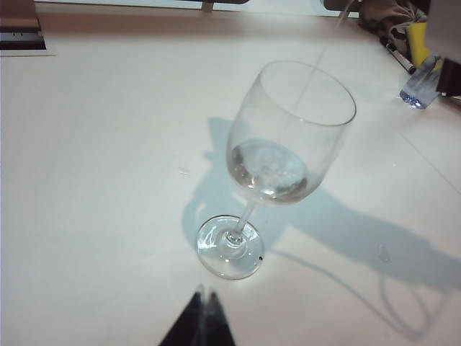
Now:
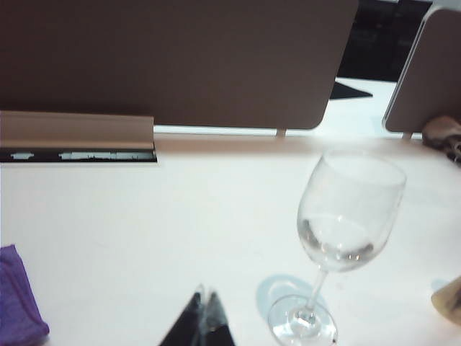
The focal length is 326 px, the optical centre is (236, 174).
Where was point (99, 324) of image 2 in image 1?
out of view
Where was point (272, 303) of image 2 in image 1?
[199, 225]
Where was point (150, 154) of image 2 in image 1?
[36, 35]
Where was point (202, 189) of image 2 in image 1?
[110, 87]
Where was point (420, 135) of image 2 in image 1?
[357, 13]
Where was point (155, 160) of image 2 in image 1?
[43, 45]
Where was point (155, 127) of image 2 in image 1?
out of view
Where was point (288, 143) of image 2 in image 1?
[216, 21]
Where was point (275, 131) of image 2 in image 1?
[200, 4]
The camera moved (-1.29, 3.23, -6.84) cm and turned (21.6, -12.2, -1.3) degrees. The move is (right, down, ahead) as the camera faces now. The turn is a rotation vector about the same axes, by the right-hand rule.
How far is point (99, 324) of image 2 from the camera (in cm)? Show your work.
Same point in image 1: out of view, so can't triangulate
Depth ≈ 32.2 cm
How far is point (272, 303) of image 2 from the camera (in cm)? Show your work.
Same point in image 1: (199, 225)
Lens distortion: small
Corrected for the turn = (199, 225) rotated by (-21.6, 12.2, 1.3) degrees = (266, 366)
Parallax in y = 366 − 303 = 63 px
Pixels from centre = 366 − 174 = 192 px
Depth = (focal length × move down − pixels from centre × move ahead) ÷ parallax = (326 × 3.23 − 192 × (-6.84)) ÷ 63 = (1052.98 − (-1313.28)) ÷ 63 = 2366.26 ÷ 63 = 37.6 cm
